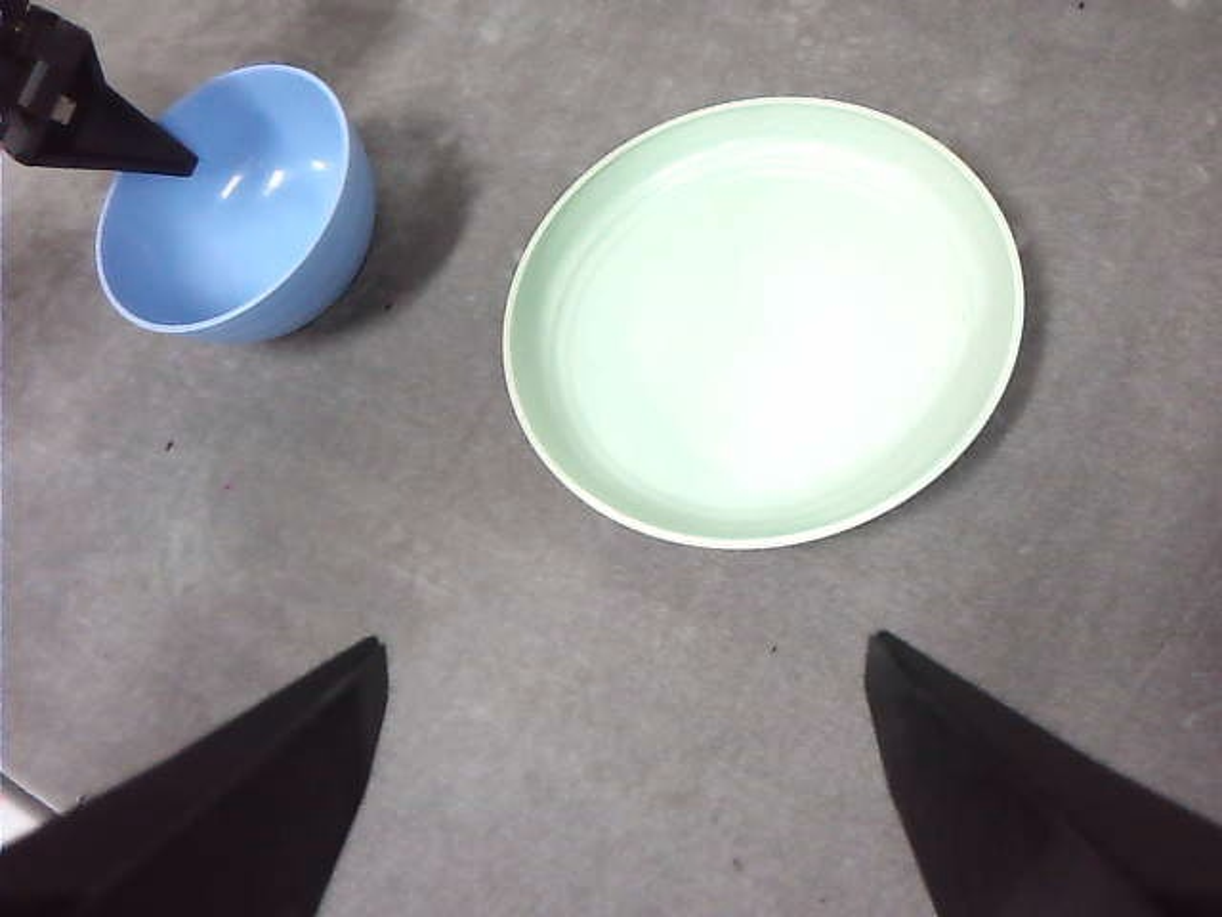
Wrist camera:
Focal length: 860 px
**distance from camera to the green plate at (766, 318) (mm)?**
354 millimeters

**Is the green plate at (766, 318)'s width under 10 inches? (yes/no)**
Yes

